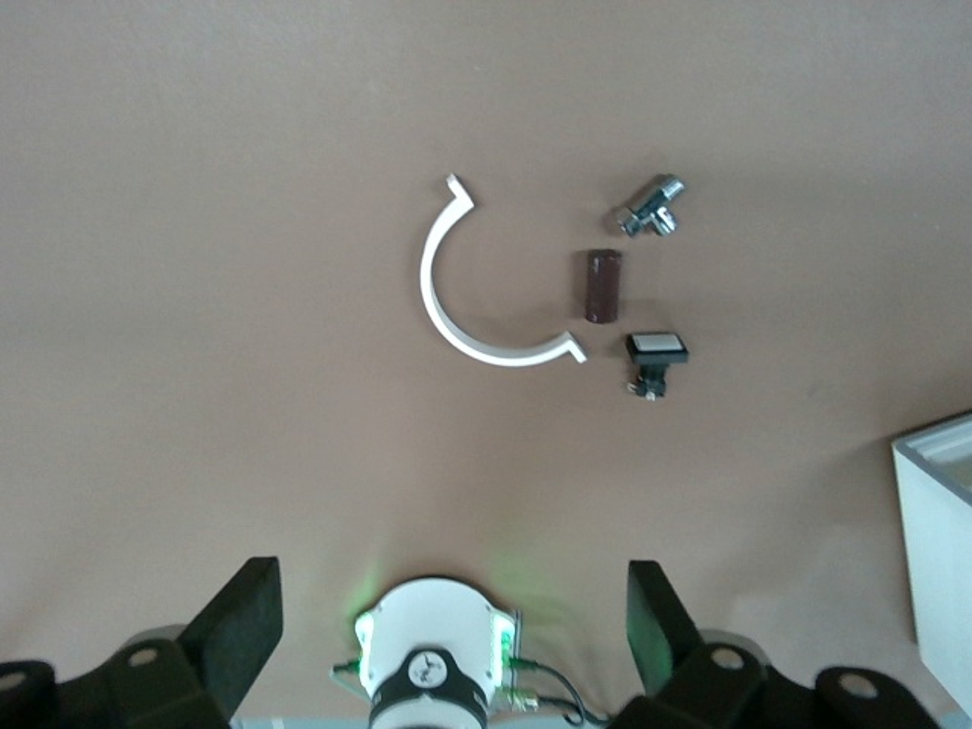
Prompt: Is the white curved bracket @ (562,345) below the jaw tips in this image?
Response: No.

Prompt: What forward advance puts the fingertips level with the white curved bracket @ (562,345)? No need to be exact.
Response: The white curved bracket @ (562,345): 15 in.

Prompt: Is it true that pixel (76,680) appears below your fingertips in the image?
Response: Yes.

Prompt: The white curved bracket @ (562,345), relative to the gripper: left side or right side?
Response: Should be right.

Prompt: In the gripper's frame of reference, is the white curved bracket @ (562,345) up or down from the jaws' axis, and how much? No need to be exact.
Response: Move 2 in up.

